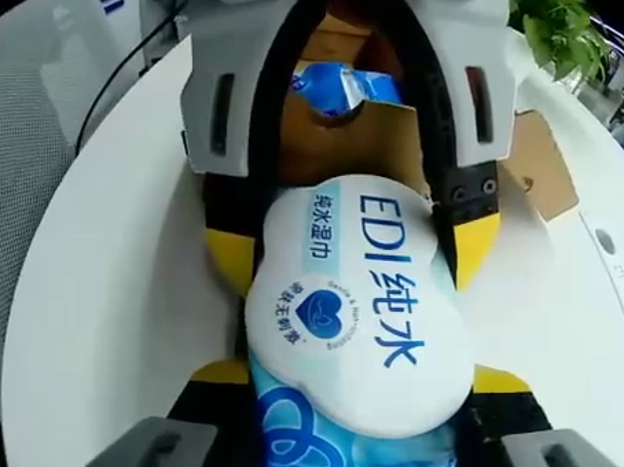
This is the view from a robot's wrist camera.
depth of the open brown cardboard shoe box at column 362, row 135 About 0.140 m from the camera.
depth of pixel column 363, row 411 About 0.066 m from the camera.
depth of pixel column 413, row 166 About 0.156 m from the camera.
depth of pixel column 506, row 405 About 0.059 m from the camera.
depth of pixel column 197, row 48 About 0.072 m from the camera.
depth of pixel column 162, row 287 About 0.157 m from the camera.
